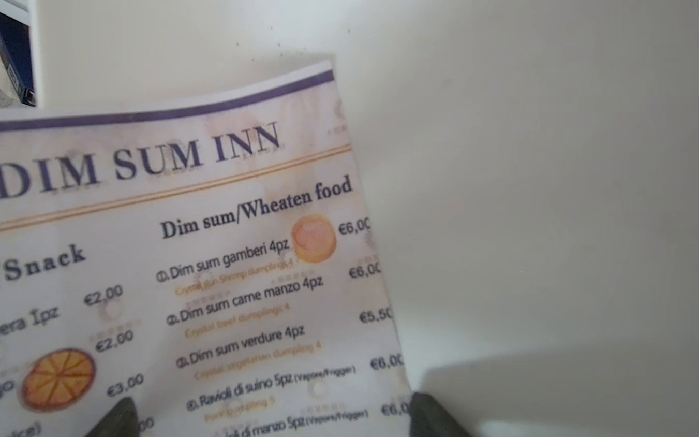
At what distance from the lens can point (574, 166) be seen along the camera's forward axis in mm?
78

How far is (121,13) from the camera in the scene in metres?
0.088

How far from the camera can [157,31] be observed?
95 mm

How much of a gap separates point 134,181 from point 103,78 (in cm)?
2.9

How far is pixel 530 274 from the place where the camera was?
3.34 inches

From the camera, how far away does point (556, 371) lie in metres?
0.084

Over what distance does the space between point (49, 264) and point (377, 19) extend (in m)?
0.105

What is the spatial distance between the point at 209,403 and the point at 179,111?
8.0cm

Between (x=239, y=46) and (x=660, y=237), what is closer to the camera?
(x=660, y=237)

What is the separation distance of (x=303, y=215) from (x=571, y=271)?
63mm

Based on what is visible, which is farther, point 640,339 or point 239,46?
point 239,46

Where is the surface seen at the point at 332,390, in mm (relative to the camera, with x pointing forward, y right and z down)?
(100, -6, 46)

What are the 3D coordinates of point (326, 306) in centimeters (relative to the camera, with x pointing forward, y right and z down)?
(10.2, -0.8, 2.4)

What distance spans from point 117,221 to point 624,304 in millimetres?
115

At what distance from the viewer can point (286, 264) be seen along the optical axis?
10.1 centimetres

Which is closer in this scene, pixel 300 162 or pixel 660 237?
pixel 660 237

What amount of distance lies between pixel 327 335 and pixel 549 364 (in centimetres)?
5.1

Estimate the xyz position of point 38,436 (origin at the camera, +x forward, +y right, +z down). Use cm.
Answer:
(7.3, -7.8, 5.2)

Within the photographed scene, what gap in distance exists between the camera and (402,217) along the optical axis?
3.89 inches

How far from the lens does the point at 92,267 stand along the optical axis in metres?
0.081

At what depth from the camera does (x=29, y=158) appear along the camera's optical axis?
0.244 ft
